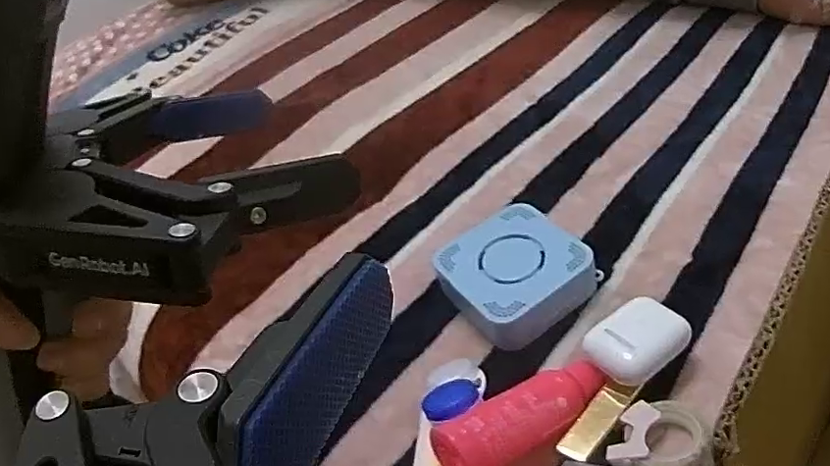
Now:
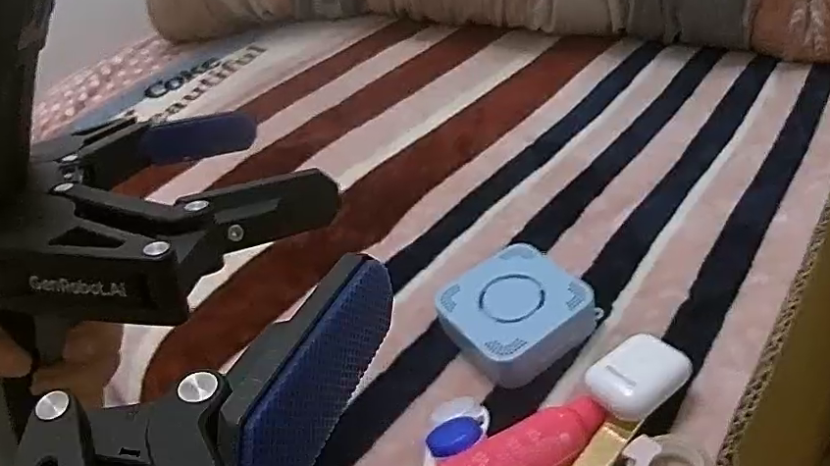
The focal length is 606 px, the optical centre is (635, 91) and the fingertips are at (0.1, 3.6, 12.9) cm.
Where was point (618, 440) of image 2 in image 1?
[616, 405]
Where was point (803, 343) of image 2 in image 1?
[804, 312]
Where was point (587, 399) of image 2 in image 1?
[585, 363]
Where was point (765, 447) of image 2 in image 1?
[764, 420]
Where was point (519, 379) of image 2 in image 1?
[517, 341]
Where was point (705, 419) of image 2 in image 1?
[705, 384]
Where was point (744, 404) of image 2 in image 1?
[743, 373]
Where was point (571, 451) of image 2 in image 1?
[568, 416]
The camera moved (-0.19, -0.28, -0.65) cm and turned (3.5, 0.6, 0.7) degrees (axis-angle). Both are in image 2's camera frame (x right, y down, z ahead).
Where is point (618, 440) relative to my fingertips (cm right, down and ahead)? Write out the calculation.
In image 1: (616, 405)
Lens distortion: too large to triangulate
Depth by eye ~ 27.2 cm
Right of the camera ~ -0.9 cm
Down from the camera ~ 17.8 cm
From the fingertips = (right, down, depth) - fingertips = (-0.9, 17.8, 27.2) - (0.1, 3.6, 12.9) = (-1.0, 14.2, 14.3) cm
Would closing now pinch that exact spot? no
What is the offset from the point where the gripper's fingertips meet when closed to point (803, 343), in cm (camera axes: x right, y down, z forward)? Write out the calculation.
In image 1: (804, 312)
Lens distortion: too large to triangulate
Depth by eye ~ 15.6 cm
Right of the camera ~ 4.7 cm
Down from the camera ~ 7.1 cm
From the fingertips = (right, down, depth) - fingertips = (4.7, 7.1, 15.6) - (0.1, 3.6, 12.9) = (4.6, 3.5, 2.7) cm
Would closing now pinch that exact spot? no
